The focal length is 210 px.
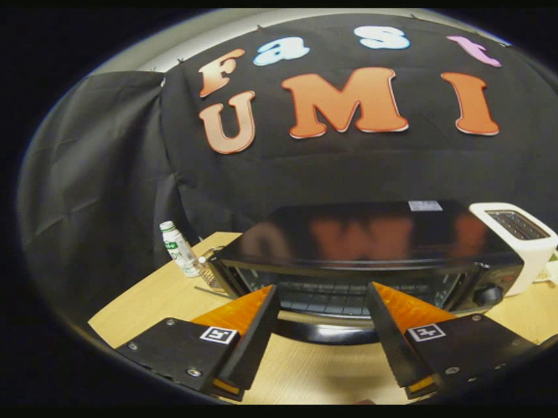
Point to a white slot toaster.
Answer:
(522, 239)

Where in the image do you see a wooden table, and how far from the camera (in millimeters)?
[162,304], 456 millimeters

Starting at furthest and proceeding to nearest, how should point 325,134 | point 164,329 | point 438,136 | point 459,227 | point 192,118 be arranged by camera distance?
point 192,118 > point 325,134 > point 438,136 > point 459,227 > point 164,329

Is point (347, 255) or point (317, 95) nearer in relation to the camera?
point (347, 255)

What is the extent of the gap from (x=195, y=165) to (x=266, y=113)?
0.54m

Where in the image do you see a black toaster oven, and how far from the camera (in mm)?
(370, 236), 276 mm

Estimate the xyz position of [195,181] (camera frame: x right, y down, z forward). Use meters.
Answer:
(-0.480, -0.175, 1.139)

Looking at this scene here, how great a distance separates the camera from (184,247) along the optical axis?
1.906ft

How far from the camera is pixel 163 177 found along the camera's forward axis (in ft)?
3.80

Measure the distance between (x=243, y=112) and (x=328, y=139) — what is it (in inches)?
16.20

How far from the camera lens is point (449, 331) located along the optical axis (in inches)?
2.19

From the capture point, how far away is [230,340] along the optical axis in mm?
77

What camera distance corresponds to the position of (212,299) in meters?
0.47

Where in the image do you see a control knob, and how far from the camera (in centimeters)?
[488, 294], 13.5 centimeters

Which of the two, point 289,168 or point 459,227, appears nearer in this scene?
point 459,227

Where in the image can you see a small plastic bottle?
[178,249]

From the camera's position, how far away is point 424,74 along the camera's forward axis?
0.45m

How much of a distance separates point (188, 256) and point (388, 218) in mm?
550

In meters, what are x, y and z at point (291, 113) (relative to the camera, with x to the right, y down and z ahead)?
(0.031, -0.421, 0.740)

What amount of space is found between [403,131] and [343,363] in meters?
0.74

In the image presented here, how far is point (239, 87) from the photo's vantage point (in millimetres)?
804

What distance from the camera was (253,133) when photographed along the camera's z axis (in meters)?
0.85
